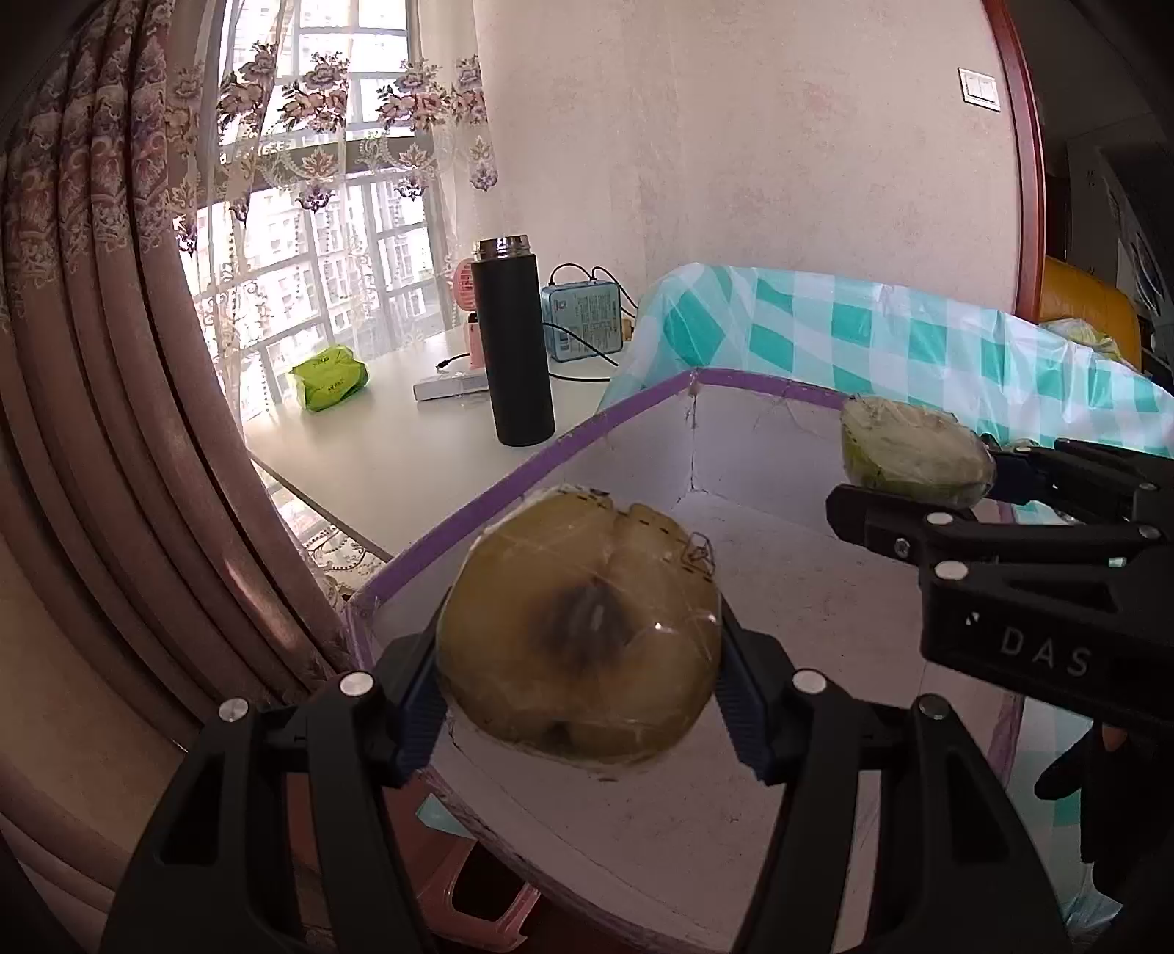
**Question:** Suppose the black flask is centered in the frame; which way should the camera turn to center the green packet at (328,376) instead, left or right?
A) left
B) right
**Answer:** A

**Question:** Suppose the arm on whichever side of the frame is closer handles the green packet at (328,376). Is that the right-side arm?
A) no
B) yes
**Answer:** A

